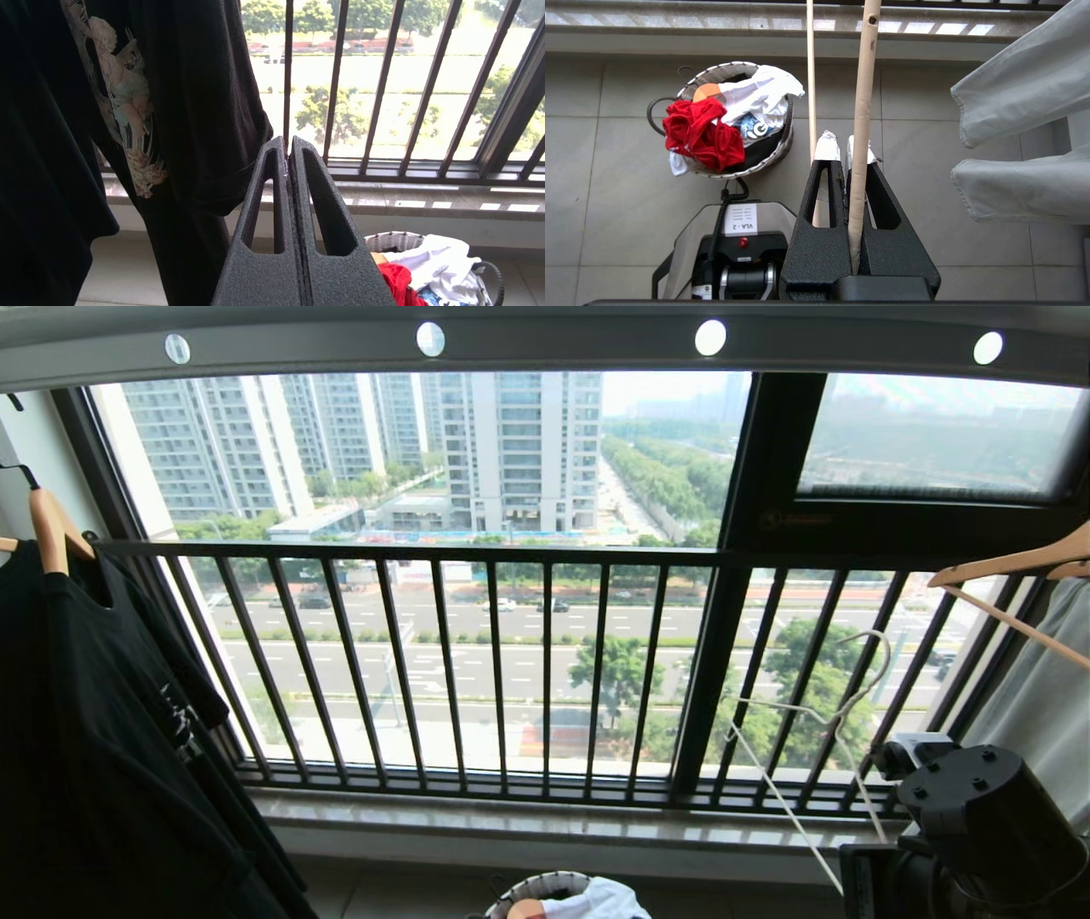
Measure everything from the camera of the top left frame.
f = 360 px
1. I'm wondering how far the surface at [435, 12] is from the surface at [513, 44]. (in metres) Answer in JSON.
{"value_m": 0.241}
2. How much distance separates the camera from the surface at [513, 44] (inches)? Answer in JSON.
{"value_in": 36.4}
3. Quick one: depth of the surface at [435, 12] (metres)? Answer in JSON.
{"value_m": 0.859}
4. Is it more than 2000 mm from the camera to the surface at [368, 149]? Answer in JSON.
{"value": false}
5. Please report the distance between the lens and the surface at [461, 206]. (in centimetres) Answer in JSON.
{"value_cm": 112.6}
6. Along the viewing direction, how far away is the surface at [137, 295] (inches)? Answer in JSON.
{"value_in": 46.2}
